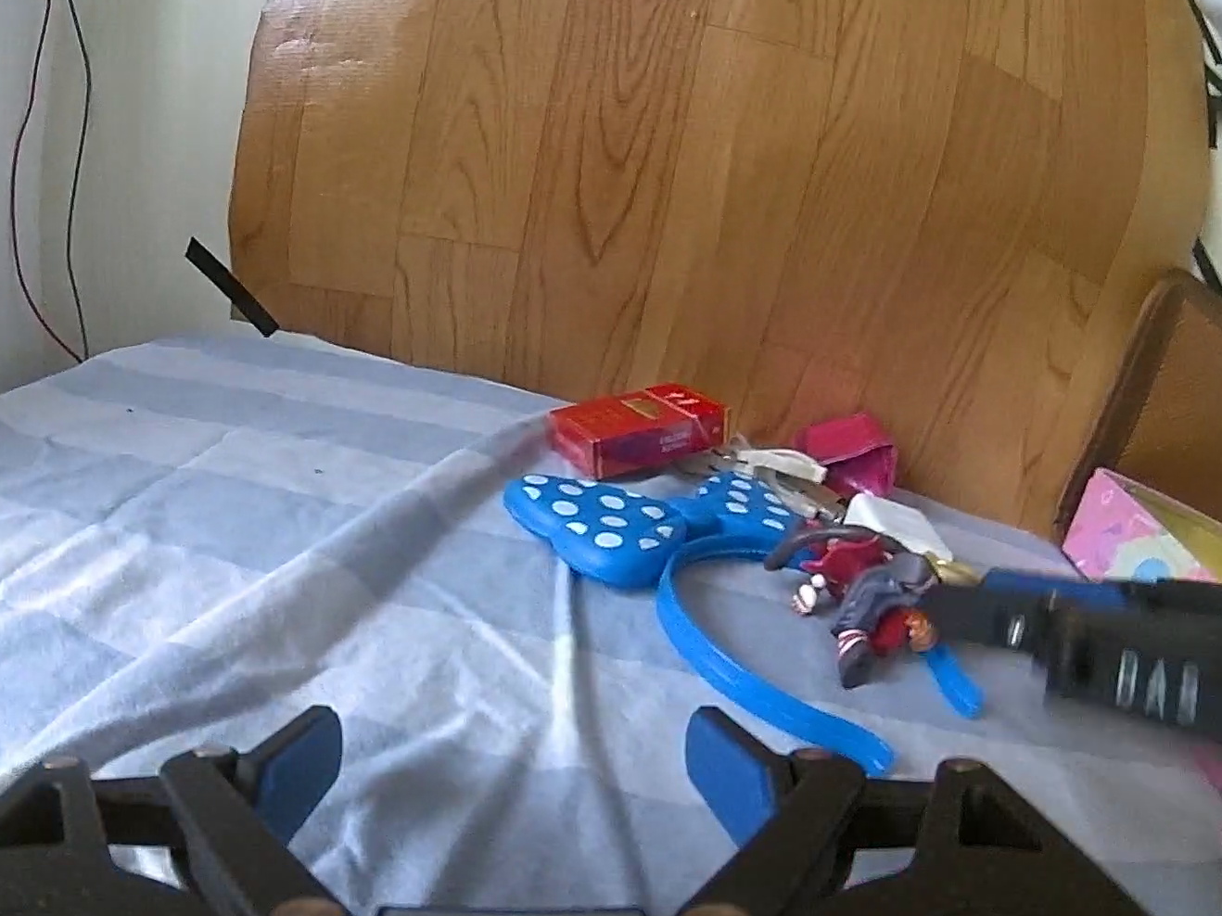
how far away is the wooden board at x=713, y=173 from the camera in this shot ~38.0 centimeters
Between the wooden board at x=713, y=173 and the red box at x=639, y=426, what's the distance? ~18.8 centimeters
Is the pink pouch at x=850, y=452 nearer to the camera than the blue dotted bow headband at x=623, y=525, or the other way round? the blue dotted bow headband
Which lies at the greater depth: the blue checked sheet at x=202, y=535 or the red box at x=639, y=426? the red box
